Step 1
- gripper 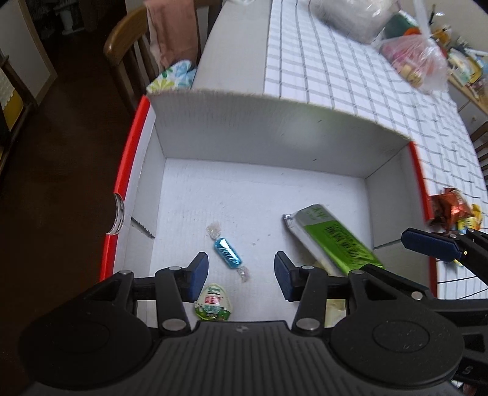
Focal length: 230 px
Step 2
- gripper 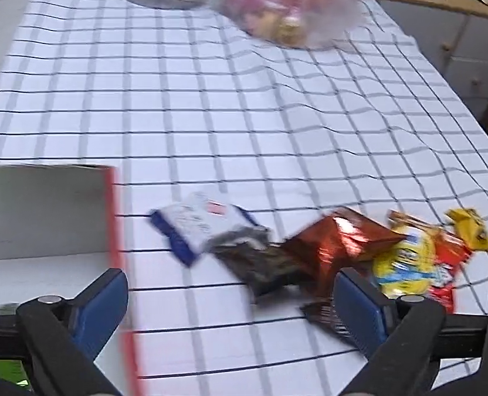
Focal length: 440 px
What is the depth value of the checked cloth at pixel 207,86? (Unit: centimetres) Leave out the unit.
53.8
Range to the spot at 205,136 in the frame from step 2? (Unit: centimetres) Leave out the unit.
48.0
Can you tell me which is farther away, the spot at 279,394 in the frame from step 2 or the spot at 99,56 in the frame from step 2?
spot at 99,56 in the frame from step 2
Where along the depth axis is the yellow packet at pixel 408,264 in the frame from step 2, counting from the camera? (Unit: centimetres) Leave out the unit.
36.3
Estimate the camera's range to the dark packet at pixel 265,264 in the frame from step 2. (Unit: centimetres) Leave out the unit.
34.7
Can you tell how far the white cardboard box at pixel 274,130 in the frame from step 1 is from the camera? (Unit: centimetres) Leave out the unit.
21.5
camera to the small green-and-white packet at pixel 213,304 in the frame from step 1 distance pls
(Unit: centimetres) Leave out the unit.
20.3
